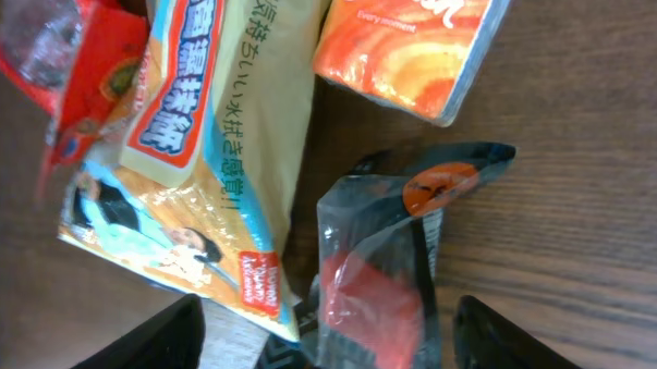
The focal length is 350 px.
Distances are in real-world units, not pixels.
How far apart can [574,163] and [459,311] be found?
64 mm

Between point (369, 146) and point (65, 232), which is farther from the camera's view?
point (65, 232)

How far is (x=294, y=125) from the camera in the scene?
0.136 m

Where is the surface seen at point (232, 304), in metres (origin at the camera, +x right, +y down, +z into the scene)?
(-0.040, 0.050, 0.148)

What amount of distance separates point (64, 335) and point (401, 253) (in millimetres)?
308

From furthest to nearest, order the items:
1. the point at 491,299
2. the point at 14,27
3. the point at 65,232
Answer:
the point at 14,27, the point at 65,232, the point at 491,299

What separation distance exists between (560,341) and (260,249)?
10.8 cm

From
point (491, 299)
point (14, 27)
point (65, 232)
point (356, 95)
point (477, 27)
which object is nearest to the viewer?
point (477, 27)

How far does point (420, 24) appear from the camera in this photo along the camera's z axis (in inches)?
4.18

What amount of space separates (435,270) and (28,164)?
1.110 feet

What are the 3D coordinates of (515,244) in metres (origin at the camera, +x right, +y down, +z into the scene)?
(0.065, 0.021, 0.123)

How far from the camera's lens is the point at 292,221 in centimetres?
16.7

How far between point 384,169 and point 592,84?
0.232ft

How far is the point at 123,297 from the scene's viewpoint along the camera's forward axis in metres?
0.239

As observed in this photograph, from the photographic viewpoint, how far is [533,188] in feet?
0.392

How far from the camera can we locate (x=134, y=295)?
233 millimetres

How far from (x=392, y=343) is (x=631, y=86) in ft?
0.361

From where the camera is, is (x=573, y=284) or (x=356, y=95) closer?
(x=573, y=284)

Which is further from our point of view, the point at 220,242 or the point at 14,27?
the point at 14,27

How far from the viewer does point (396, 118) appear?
5.54 inches

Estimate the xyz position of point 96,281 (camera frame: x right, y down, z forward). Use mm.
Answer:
(-169, 71, 254)

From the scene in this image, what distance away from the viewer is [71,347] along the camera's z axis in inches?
10.97

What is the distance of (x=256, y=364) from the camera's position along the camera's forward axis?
0.160 m
